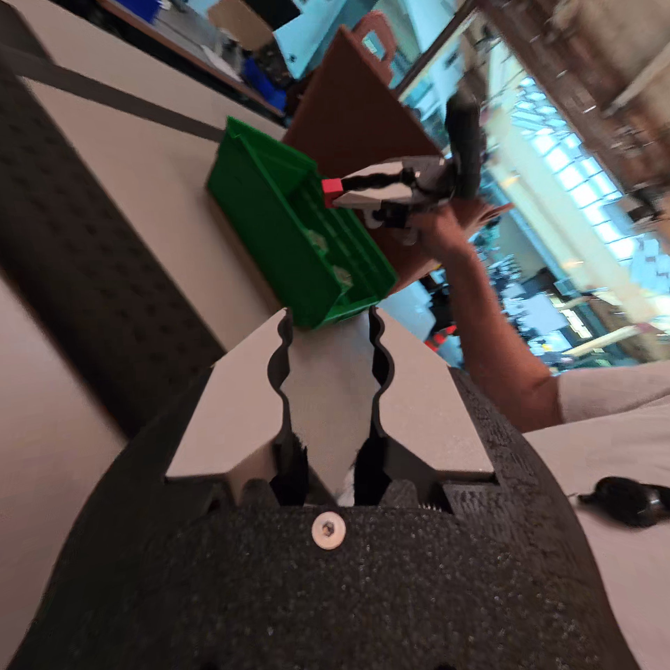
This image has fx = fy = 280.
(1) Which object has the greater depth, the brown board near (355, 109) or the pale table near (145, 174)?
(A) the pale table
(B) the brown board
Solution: B
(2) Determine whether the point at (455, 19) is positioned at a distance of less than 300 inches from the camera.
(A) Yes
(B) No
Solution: A
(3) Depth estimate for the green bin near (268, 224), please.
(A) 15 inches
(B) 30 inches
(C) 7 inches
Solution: A
